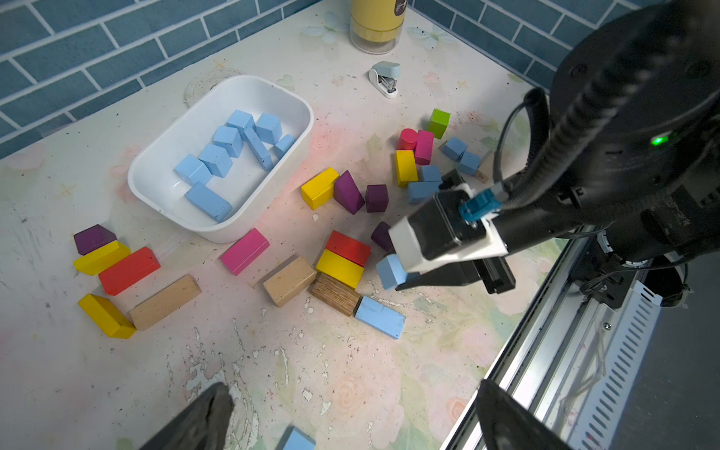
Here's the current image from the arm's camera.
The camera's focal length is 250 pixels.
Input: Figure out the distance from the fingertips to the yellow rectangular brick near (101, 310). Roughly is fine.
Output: 346 mm.
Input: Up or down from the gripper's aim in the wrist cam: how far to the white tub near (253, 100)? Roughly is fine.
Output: Up: 94 mm.
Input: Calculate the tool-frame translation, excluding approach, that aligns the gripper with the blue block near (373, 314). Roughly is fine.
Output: Right: 27 mm, down: 132 mm.
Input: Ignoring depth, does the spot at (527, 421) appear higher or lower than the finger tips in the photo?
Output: Lower.
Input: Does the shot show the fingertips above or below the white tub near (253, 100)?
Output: Below.
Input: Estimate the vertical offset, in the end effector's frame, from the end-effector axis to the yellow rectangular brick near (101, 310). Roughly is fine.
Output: Down: 107 mm.
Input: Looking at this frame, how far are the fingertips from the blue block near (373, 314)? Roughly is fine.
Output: 226 mm.
